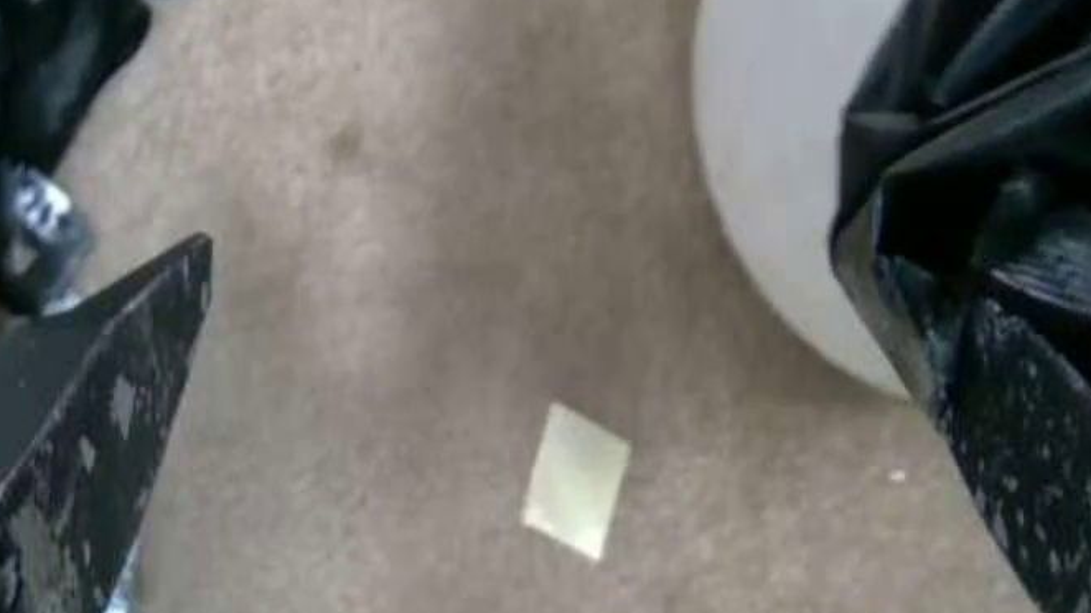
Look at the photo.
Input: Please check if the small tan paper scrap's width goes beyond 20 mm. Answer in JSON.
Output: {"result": true}
